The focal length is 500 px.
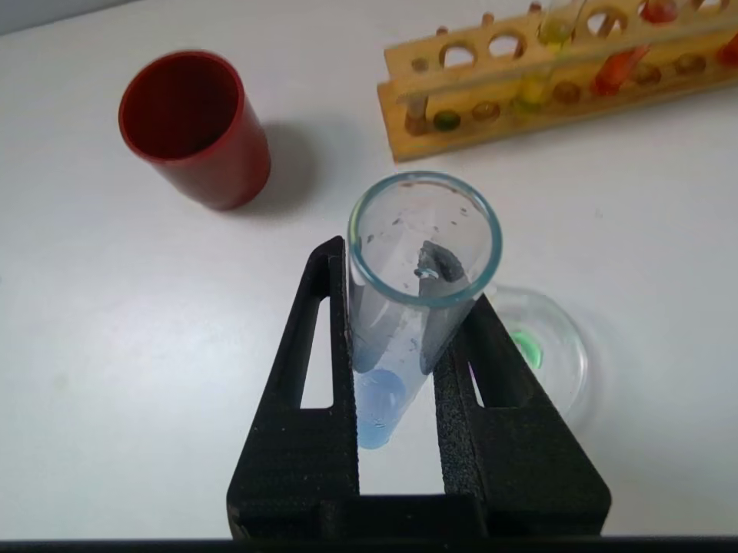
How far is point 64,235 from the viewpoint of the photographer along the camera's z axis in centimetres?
38.9

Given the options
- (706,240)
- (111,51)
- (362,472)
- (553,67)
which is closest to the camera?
(553,67)

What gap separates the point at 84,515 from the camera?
13.01 inches

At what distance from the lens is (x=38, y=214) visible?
15.58 inches

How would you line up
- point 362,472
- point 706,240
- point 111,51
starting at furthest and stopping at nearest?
point 111,51 > point 706,240 > point 362,472

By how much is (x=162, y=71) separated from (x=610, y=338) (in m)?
0.345

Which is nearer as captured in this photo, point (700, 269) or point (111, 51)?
point (700, 269)

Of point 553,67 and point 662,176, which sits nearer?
point 553,67

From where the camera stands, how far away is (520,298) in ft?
1.133

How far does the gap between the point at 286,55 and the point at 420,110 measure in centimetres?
14.8

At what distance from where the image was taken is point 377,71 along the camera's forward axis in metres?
0.406

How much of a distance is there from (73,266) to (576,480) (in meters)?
0.409

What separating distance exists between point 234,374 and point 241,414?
0.092ft

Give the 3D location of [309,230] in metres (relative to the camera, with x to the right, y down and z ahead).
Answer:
(-0.045, -0.035, 0.373)

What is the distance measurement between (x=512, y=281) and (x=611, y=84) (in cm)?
15.8

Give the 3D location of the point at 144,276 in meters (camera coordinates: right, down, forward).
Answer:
(-0.174, 0.000, 0.374)

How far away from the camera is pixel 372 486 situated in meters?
0.321

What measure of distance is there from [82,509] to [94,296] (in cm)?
15.2

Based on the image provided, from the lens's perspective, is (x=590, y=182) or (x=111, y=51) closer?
(x=590, y=182)

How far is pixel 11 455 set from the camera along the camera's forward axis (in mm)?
345

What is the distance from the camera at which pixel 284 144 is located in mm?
396

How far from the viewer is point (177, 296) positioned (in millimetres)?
367

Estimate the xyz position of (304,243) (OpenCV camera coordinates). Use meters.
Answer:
(-0.048, -0.024, 0.370)
